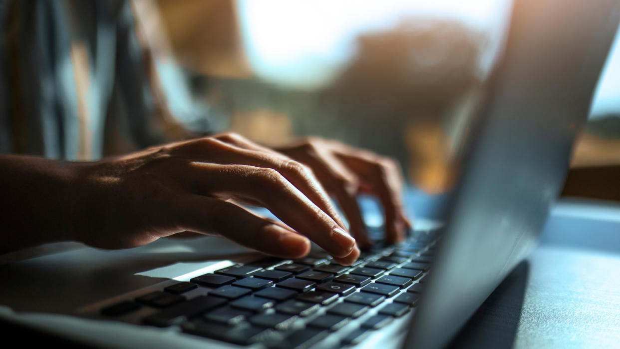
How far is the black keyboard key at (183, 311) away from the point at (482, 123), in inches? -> Approx. 6.1 in.
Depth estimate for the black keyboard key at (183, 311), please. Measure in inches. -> Approx. 9.8 in.
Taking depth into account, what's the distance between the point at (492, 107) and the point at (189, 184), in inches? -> Approx. 8.0 in.
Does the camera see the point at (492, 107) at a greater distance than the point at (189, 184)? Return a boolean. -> False
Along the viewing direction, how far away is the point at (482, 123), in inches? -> Approx. 8.2 in.
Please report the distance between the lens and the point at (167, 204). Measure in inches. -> Approx. 13.1 in.
